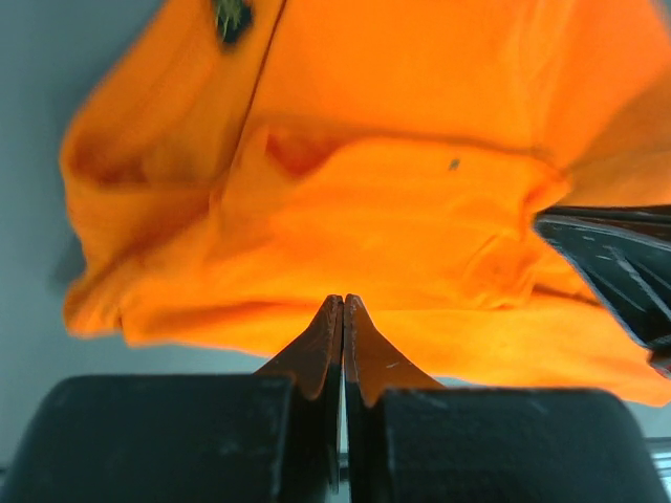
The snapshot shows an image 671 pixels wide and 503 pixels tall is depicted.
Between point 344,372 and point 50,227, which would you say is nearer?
point 344,372

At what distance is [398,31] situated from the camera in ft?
0.485

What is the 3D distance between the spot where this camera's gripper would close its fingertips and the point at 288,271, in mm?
46

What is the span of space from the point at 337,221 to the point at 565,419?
157 mm

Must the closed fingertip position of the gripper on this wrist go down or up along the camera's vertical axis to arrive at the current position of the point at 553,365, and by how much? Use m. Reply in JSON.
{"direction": "down", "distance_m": 0.076}

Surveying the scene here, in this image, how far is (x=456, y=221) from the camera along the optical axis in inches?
8.26

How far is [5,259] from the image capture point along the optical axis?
0.155 m

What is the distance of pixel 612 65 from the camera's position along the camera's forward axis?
0.185m

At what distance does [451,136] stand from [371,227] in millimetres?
54

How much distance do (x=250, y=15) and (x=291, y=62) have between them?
22mm

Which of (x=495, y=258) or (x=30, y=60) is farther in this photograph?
(x=495, y=258)

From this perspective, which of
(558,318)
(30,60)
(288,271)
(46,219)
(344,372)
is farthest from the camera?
(558,318)

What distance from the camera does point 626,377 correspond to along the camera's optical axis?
40.6cm

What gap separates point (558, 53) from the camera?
171 millimetres

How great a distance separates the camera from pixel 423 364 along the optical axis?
273 millimetres

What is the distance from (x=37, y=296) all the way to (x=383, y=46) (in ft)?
0.557

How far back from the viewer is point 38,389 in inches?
7.47

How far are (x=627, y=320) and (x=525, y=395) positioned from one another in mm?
209

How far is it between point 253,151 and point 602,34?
6.27 inches

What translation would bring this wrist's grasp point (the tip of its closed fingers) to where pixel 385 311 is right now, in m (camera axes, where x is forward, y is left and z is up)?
(0.081, -0.024, -0.014)

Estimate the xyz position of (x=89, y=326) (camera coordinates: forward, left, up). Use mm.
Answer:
(158, 98, -29)

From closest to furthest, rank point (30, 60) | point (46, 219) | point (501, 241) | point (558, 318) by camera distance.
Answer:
point (30, 60)
point (46, 219)
point (501, 241)
point (558, 318)

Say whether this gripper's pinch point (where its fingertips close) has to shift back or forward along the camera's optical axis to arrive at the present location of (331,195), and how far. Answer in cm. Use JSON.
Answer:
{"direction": "forward", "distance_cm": 2.3}

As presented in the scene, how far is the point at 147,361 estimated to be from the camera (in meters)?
0.202

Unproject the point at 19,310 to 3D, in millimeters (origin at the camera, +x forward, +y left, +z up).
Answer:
(167, 133, -24)

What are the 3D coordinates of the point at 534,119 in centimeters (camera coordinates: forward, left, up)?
(18.4, -8.8, 6.0)
